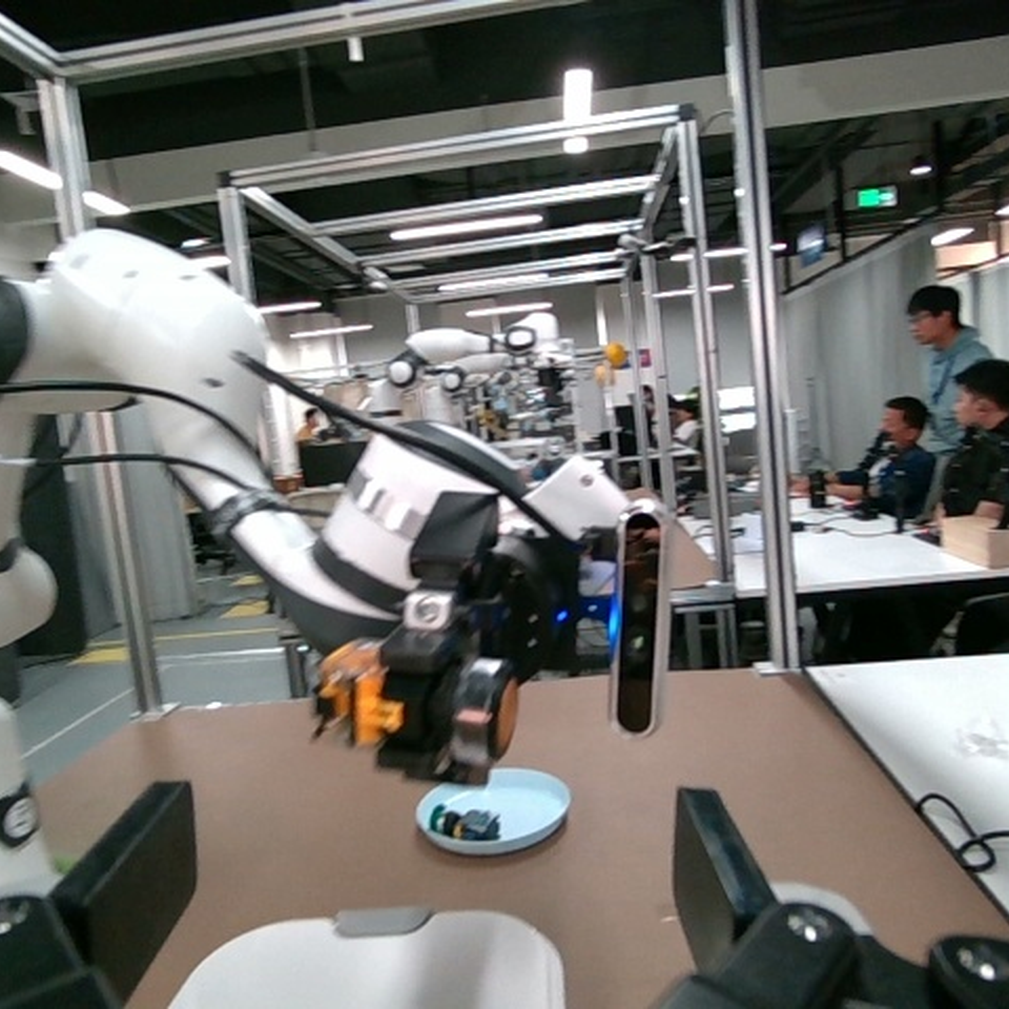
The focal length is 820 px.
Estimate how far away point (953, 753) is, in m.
1.02
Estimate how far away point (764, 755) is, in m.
1.08
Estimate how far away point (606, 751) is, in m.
1.14
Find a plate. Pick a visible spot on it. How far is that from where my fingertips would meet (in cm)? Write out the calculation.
Where the fingertips would meet: at (443, 804), depth ~ 16.4 cm
Plate: at (530, 804), depth ~ 97.7 cm
Ahead = object depth - fingertip depth = 97.7 - 16.4 = 81.3 cm
Right of the fingertips ~ 5.1 cm
Down from the fingertips ~ 29.6 cm
Distance = sqrt(ahead**2 + right**2 + down**2) = sqrt(81.3**2 + 5.1**2 + 29.6**2) = 86.7 cm
